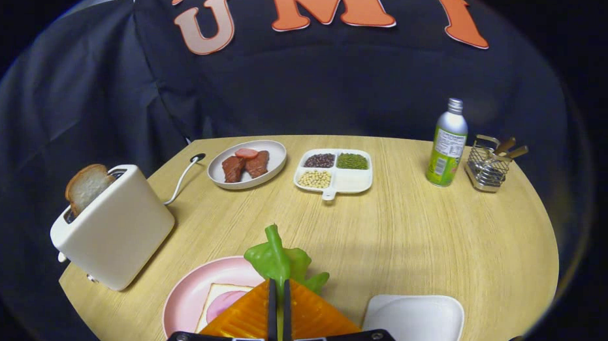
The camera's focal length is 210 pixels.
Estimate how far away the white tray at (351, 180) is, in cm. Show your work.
Actual size ≈ 17.0 cm
Edge pixels: (294, 174), (371, 174)
Size in the image = 371 − 294 = 77 px
Depth = focal length × actual size ÷ size in the image = 210 × 17.0 ÷ 77 = 46.4 cm
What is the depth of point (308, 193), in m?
0.44
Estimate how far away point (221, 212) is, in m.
0.44
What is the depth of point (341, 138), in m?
0.63
